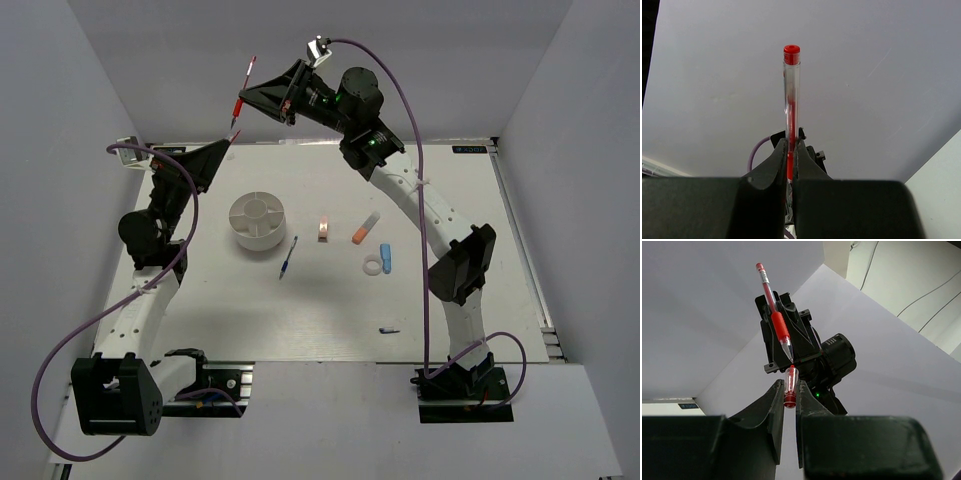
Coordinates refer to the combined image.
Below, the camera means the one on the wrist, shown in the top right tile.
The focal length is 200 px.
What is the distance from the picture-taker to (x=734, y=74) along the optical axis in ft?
1.946

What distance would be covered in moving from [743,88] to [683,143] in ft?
1.093

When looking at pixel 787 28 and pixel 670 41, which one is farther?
pixel 670 41

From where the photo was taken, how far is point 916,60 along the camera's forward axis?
1.774ft

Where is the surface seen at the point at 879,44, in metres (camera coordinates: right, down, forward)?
(0.215, -0.212, 0.531)

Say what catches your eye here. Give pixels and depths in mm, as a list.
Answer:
- red pen (791,94): 108 mm

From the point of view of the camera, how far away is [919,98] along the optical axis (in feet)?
1.924

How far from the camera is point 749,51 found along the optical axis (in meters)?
0.559

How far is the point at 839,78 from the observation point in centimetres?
57.7

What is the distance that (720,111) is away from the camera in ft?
2.136

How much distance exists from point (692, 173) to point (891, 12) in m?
0.877

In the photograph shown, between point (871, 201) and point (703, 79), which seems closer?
point (871, 201)

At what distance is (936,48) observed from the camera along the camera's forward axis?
1.721ft

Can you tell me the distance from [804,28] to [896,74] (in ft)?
0.962

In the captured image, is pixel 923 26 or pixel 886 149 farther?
pixel 886 149

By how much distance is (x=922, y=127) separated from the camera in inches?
24.63

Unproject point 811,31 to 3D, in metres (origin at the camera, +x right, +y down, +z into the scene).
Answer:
(0.027, -0.246, 0.527)

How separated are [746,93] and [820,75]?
0.238 metres
